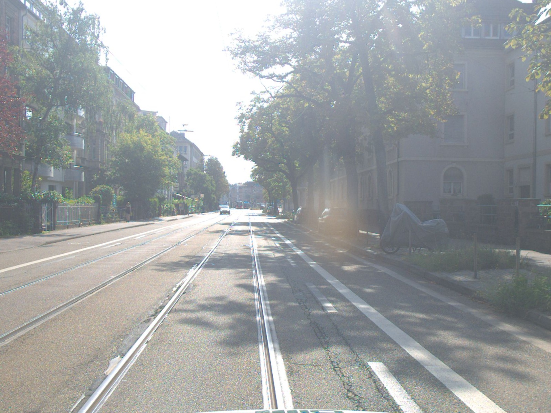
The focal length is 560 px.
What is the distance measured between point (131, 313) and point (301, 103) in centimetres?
2421

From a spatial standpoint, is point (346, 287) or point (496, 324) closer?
point (496, 324)

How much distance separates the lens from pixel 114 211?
4626 centimetres

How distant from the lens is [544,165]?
28.8 metres

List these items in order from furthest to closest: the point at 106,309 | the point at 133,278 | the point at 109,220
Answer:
the point at 109,220
the point at 133,278
the point at 106,309

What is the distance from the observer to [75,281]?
11.3m

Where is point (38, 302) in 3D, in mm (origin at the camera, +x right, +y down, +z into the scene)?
(-3708, 1434, 8674)

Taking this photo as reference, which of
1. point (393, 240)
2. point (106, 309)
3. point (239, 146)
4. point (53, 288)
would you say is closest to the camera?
point (106, 309)

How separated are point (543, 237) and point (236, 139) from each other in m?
41.2

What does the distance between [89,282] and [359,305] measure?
550cm

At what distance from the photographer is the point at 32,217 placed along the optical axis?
88.5 ft

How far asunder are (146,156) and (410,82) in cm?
4094

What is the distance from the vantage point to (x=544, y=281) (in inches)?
337

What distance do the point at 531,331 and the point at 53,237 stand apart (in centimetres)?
2250

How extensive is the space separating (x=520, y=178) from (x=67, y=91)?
90.3 ft

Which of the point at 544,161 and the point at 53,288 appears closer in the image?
the point at 53,288

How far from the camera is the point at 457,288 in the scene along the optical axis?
36.1 feet

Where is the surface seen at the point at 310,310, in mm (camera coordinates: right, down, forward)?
(520, 1465, 8214)

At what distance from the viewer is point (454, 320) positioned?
7821 mm

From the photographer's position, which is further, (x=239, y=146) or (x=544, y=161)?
(x=239, y=146)

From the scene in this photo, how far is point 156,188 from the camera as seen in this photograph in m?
59.8

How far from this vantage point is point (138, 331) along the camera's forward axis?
6.72 meters

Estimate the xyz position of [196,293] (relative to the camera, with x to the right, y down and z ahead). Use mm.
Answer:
(-1379, 1447, 9685)
